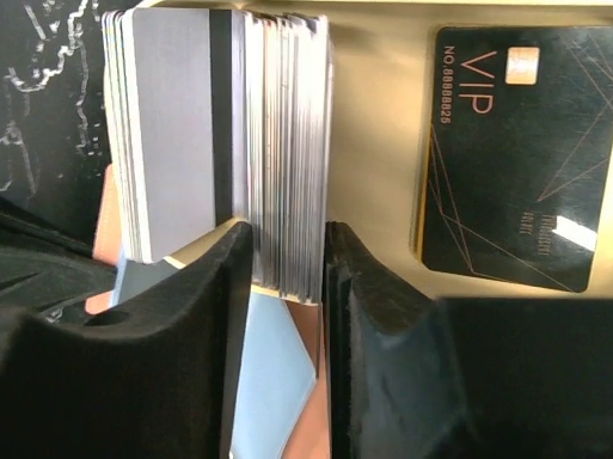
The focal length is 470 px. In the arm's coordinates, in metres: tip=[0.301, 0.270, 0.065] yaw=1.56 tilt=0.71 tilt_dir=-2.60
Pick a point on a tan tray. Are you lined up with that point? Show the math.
Tan tray: at (382, 31)
Going straight down, the gripper lands at: (298, 221)
Error right in the image ≈ 0.016 m
Error up in the image ≈ 0.060 m
Image right, in the arm's axes = (cos(yaw), sin(yaw)) = (cos(1.56), sin(1.56)) = (0.011, 1.000)
Image up, in the arm's axes = (-sin(yaw), cos(yaw)) = (-1.000, 0.011)
Move = error right × image right + error up × image up = 0.016 × (0.011, 1.000) + 0.060 × (-1.000, 0.011) = (-0.060, 0.017) m
Goal = tip + move = (0.301, 0.270) + (-0.060, 0.017) = (0.241, 0.287) m
Distance to move = √((-0.060)² + 0.017²) = 0.062 m
Lined up (within 0.02 m)? 0.062 ≥ 0.02, so no
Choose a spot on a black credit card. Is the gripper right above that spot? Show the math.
Black credit card: at (526, 97)
Going straight down, the gripper lands at: (298, 221)
Error right in the image ≈ 0.065 m
Error up in the image ≈ 0.041 m
Image right, in the arm's axes = (cos(yaw), sin(yaw)) = (cos(1.56), sin(1.56)) = (0.011, 1.000)
Image up, in the arm's axes = (-sin(yaw), cos(yaw)) = (-1.000, 0.011)
Move = error right × image right + error up × image up = 0.065 × (0.011, 1.000) + 0.041 × (-1.000, 0.011) = (-0.040, 0.065) m
Goal = tip + move = (0.301, 0.270) + (-0.040, 0.065) = (0.261, 0.335) m
Distance to move = √((-0.040)² + 0.065²) = 0.076 m
Lined up (within 0.02 m)? 0.076 ≥ 0.02, so no
